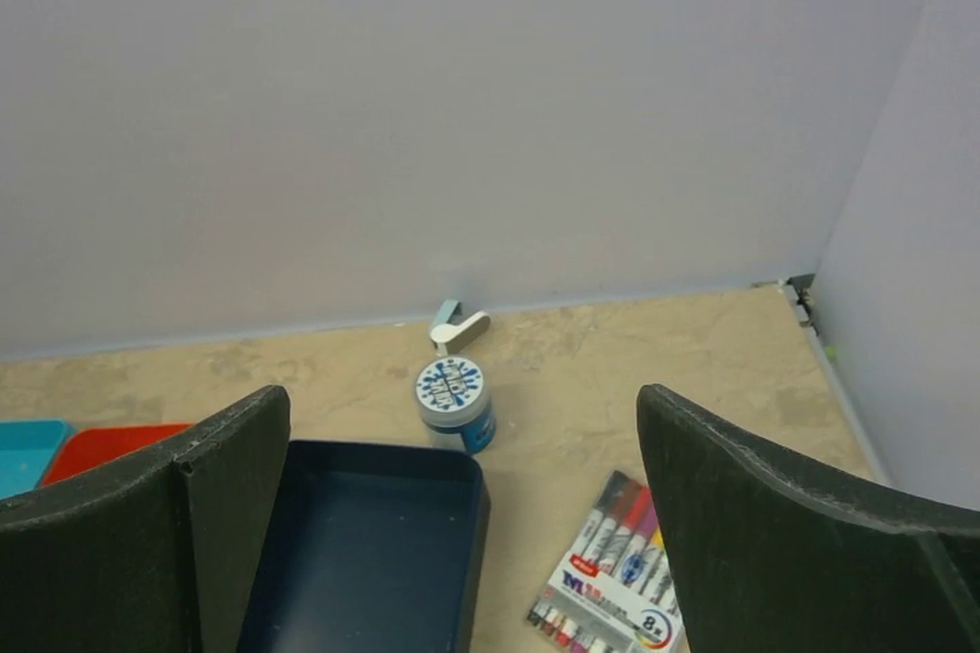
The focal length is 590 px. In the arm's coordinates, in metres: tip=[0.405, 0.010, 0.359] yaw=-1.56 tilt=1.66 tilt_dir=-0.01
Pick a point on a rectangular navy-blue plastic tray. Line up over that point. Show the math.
Rectangular navy-blue plastic tray: at (374, 540)
Going straight down, the gripper lands: below the picture
Gap right in the picture ~ -0.140 m
Gap up in the picture ~ 0.128 m
Picture right, in the arm's axes = (cos(yaw), sin(yaw)) = (cos(-1.56), sin(-1.56)) = (0.011, -1.000)
Picture up, in the arm's axes = (-sin(yaw), cos(yaw)) = (1.000, 0.011)
Move = gap right * picture right + gap up * picture up = -0.140 * (0.011, -1.000) + 0.128 * (1.000, 0.011) = (0.126, 0.141) m
New position = tip + move = (0.405, 0.010) + (0.126, 0.141) = (0.531, 0.151) m
Length of the move = sqrt(0.126**2 + 0.141**2) = 0.189 m
Lined up before the move (within 0.02 m)? 0.189 >= 0.02, so no
